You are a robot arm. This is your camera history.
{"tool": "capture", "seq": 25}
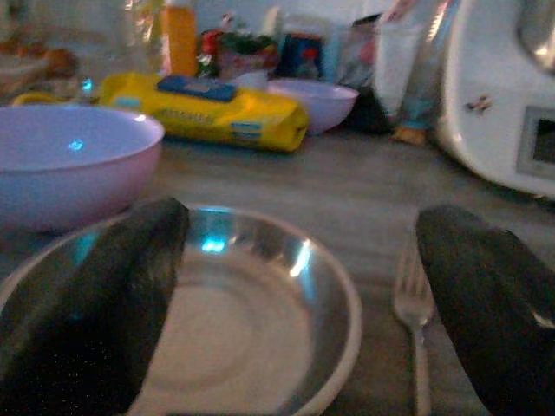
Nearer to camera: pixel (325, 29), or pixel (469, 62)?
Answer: Pixel (469, 62).
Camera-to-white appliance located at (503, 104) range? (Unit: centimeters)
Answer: 38.2 cm.
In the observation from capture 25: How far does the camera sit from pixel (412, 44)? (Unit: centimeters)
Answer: 53.9 cm.
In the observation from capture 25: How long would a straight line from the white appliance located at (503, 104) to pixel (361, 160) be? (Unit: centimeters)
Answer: 16.2 cm.
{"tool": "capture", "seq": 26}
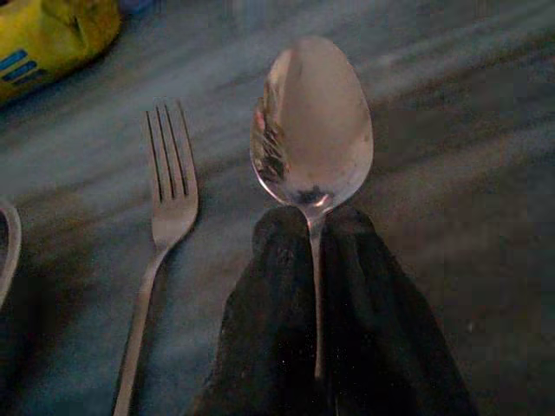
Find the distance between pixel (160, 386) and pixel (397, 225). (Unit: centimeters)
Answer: 8.0 cm.
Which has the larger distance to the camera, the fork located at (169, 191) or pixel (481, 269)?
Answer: The fork located at (169, 191).
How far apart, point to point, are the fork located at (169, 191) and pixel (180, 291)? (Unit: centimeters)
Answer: 4.8 cm.
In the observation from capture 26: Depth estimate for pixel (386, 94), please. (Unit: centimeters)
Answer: 13.6 cm.
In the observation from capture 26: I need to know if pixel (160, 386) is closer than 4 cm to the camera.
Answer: No.
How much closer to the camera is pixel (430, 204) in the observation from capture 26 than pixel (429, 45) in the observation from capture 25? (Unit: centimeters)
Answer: 44.6 cm.
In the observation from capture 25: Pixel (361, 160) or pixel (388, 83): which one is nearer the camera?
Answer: Pixel (361, 160).
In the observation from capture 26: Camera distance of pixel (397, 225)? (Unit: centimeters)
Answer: 10.1 cm.
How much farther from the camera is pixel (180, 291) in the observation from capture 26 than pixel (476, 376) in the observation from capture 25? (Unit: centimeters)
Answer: 4.1 cm.
